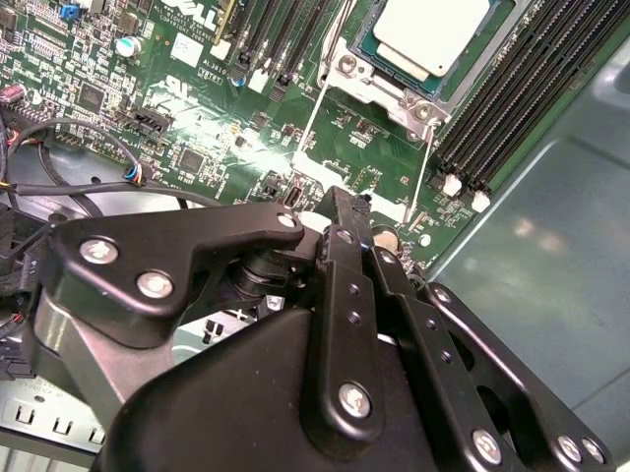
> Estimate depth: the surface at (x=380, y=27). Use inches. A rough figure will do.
7 in
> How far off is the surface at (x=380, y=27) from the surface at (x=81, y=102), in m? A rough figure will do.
0.16 m
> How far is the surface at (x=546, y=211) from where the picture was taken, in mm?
191 mm
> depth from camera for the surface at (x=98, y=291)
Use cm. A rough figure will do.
6 cm
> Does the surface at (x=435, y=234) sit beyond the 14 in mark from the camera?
no
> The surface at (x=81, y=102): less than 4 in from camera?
no
